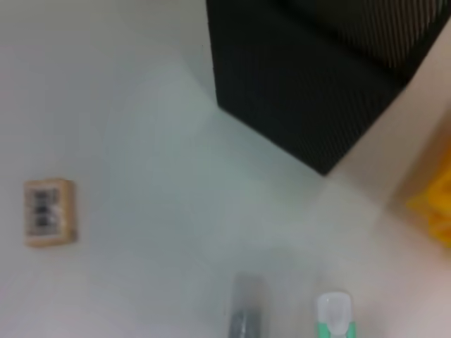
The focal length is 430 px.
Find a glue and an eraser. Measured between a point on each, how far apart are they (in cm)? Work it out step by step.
Glue: pixel (244, 325), depth ≈ 20.7 cm
Eraser: pixel (48, 210), depth ≈ 21.1 cm
Offset across the image ≈ 11.1 cm
Depth offset = 21.1 - 20.7 = 0.4 cm
Distance = √(offset across the image² + depth offset²) = √(11.1² + 0.4²) = 11.1 cm
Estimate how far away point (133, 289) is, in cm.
21.4
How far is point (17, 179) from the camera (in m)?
0.227
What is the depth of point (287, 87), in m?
0.167
